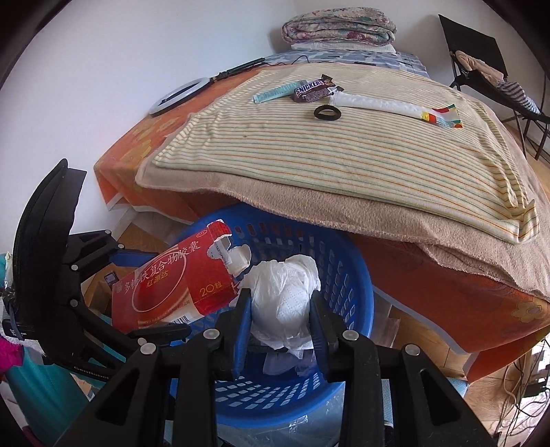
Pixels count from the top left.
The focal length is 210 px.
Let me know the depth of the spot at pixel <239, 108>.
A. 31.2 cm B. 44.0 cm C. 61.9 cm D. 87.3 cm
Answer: A
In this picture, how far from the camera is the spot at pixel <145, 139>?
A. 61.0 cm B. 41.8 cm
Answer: B
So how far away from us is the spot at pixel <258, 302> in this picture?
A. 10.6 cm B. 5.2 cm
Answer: A
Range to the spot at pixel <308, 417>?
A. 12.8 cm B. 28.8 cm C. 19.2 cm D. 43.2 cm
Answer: B
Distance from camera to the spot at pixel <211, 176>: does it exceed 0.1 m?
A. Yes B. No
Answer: A
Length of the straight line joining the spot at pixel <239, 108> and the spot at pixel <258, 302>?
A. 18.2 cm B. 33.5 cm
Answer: B
